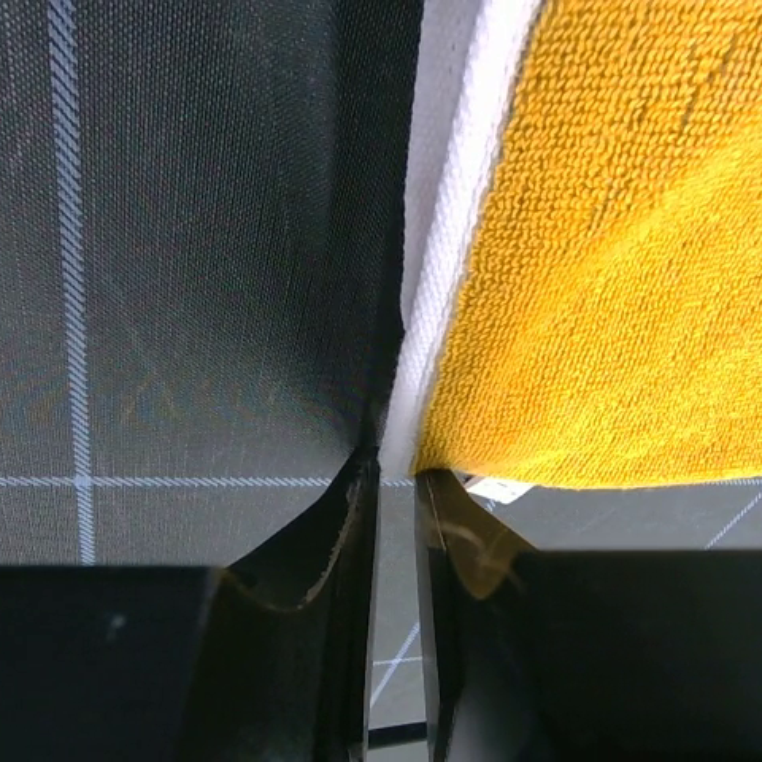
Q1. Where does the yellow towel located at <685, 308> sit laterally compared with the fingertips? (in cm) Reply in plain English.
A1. In the left-right direction, the yellow towel located at <685, 308> is displaced from the claw by 5.7 centimetres right.

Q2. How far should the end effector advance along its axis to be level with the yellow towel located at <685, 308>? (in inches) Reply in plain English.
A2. The along-axis distance from the fingertips to the yellow towel located at <685, 308> works out to 0.3 inches.

